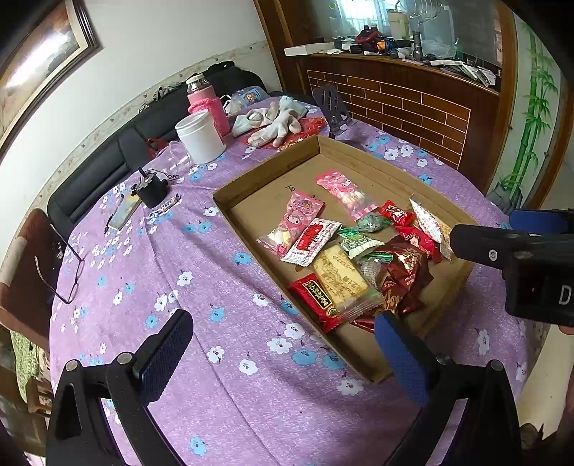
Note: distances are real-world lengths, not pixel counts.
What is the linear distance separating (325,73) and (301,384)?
131.1cm

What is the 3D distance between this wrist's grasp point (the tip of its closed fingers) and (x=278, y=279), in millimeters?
107

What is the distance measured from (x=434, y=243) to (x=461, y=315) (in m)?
0.081

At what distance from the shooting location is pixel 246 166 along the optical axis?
37.6 cm

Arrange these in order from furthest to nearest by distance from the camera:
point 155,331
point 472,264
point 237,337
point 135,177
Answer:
point 135,177, point 155,331, point 237,337, point 472,264

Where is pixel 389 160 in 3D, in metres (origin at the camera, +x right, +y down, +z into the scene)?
(0.173, -0.142, 0.313)

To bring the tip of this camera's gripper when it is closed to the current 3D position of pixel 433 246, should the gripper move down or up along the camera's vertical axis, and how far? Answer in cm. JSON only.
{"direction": "up", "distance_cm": 3.6}

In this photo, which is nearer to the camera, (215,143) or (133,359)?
(133,359)

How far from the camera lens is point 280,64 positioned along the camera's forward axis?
1185mm

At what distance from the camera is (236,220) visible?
309mm

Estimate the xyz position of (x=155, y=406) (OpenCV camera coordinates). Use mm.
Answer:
(-153, 190, 177)

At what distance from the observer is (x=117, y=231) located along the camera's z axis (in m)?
0.406

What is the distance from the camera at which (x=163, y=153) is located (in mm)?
556

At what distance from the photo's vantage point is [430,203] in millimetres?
227

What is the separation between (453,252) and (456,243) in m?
0.135

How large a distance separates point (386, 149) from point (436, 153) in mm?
653

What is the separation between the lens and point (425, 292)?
0.617 ft

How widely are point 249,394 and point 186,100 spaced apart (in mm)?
1589

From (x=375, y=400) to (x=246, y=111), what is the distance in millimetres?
719

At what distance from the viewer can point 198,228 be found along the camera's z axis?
323 millimetres

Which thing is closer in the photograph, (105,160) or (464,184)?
(464,184)

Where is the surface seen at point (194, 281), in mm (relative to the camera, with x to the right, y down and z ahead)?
(-117, 45, 269)

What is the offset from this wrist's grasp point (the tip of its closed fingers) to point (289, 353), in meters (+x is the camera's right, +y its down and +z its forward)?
(0.005, 0.068, 0.063)

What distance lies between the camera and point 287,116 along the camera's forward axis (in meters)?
0.404

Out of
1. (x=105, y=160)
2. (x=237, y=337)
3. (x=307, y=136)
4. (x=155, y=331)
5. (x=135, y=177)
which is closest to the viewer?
(x=237, y=337)

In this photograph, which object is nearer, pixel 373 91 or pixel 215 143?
pixel 215 143

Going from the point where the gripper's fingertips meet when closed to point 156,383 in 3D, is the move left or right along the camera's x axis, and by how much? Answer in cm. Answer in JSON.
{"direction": "left", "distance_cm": 4.6}
